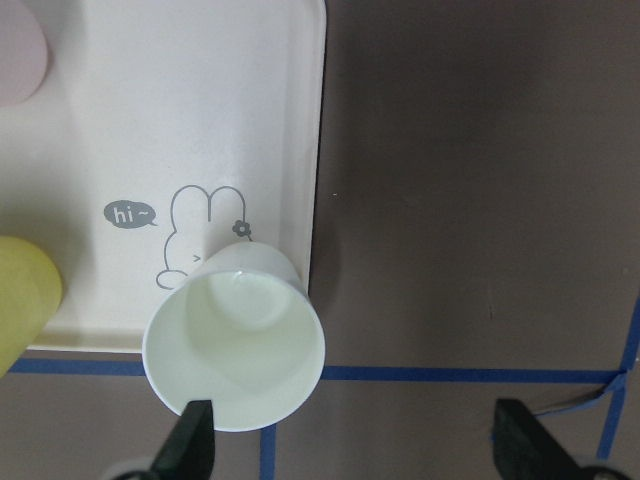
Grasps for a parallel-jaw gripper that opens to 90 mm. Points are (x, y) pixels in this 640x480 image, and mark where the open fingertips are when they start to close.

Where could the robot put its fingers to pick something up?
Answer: [[146, 308], [331, 343]]

